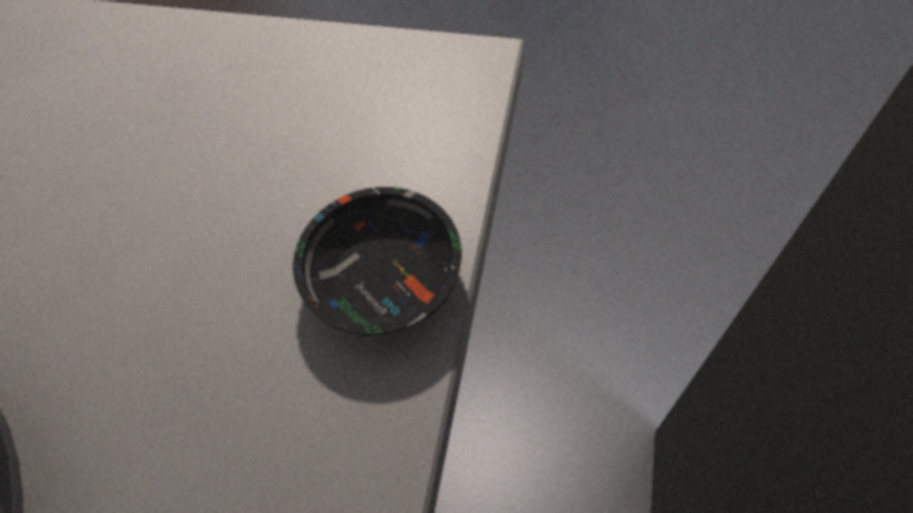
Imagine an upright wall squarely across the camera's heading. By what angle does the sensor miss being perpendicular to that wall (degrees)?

30

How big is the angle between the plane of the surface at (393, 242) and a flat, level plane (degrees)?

0

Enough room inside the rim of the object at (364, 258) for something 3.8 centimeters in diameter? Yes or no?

Yes

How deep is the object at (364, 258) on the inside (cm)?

1.9

